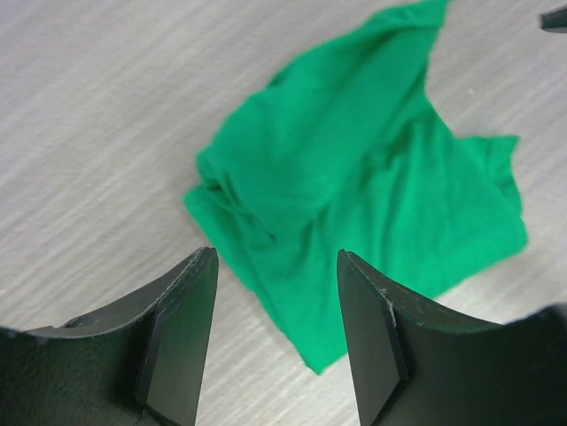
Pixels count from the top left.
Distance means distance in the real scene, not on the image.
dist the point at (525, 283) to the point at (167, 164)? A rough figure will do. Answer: About 30 cm.
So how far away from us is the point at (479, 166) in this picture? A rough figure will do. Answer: About 24 cm.
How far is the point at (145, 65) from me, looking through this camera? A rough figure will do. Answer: About 29 cm.
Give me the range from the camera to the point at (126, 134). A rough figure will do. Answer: About 29 cm.
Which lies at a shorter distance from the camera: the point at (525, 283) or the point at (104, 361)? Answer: The point at (104, 361).
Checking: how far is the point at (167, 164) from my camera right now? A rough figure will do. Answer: About 29 cm.
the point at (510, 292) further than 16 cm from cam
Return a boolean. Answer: True
